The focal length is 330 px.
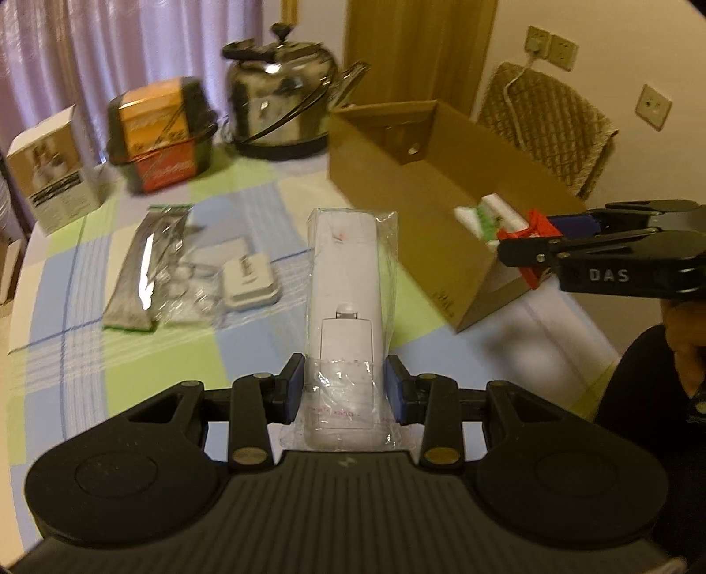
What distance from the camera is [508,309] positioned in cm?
38.7

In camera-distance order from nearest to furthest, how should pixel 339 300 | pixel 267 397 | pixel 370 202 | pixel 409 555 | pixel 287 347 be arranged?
pixel 409 555 → pixel 267 397 → pixel 339 300 → pixel 287 347 → pixel 370 202

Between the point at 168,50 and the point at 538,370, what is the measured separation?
1.65 metres

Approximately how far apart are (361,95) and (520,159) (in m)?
0.53

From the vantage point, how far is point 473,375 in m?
0.33

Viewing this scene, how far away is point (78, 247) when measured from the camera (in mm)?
408

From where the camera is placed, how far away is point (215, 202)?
0.49 meters

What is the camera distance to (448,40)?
2.395ft

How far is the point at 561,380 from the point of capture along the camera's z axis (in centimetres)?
32.3

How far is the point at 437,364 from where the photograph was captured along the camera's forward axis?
336mm

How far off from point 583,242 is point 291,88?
50.9 cm

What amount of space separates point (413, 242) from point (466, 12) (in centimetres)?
83.7

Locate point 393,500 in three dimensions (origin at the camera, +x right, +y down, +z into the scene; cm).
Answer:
(0.8, 3.9, 4.9)

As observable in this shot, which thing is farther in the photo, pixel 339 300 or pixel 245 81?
pixel 245 81

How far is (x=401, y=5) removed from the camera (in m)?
0.60

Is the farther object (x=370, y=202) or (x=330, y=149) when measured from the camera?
(x=330, y=149)

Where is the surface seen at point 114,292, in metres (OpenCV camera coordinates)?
(-0.288, 0.013, 0.334)

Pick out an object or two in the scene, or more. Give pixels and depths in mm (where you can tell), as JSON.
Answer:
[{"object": "white remote control", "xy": [342, 309], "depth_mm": 164}, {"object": "packet", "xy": [536, 230]}, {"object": "cardboard box", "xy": [446, 247], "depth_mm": 323}, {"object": "checked tablecloth", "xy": [133, 353], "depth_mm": 315}]
